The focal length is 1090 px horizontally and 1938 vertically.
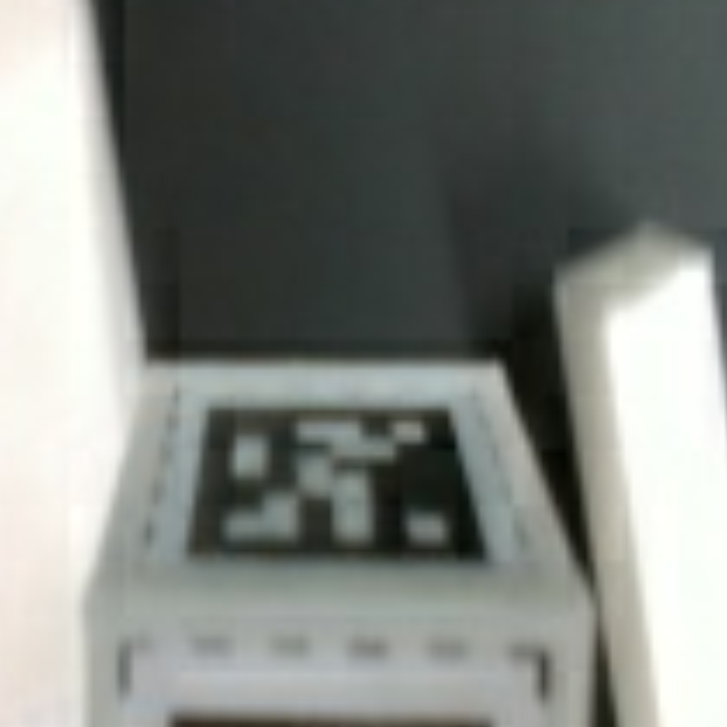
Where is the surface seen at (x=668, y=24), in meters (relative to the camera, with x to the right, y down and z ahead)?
(0.063, -0.040, 0.241)

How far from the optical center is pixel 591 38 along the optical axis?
239 mm

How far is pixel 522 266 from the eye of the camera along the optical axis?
9.48 inches

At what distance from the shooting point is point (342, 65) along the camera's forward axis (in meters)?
0.231

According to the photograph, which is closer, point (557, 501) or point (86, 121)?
point (86, 121)

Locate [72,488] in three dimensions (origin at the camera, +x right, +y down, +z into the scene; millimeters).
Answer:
(-37, 9, 136)

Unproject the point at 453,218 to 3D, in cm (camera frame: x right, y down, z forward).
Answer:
(1.9, -1.7, 23.8)

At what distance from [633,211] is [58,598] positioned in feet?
0.487

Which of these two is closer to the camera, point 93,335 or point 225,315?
point 93,335

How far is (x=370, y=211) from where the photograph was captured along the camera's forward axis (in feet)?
0.771

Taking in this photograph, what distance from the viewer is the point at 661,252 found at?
0.760 feet

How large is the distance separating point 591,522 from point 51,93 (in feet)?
0.479

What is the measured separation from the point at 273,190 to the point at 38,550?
0.104 m

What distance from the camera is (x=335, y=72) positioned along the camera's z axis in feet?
0.758

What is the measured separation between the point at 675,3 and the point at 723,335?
1.66 inches

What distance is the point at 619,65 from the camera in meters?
0.240

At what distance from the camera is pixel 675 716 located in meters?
0.223

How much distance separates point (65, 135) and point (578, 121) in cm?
13.4

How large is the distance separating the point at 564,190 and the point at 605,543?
1.70 inches

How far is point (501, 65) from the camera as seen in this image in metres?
0.236

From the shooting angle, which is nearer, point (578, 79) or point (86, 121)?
point (86, 121)
